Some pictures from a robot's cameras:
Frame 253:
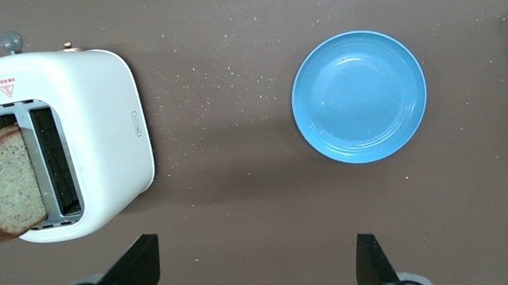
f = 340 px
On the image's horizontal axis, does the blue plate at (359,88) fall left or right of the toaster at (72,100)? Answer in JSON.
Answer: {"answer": "right"}
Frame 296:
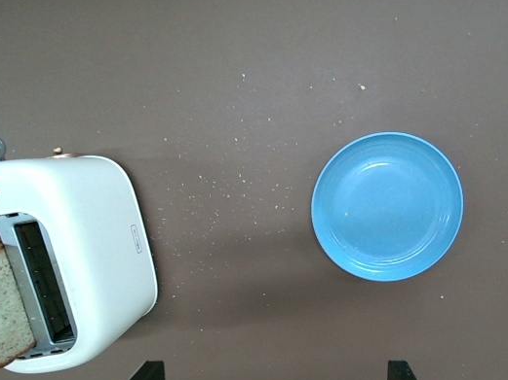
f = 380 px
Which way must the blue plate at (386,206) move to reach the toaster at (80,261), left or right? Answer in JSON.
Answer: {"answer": "left"}
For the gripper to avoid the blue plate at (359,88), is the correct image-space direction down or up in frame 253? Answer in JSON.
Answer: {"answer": "down"}
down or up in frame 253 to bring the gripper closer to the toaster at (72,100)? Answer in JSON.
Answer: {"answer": "up"}
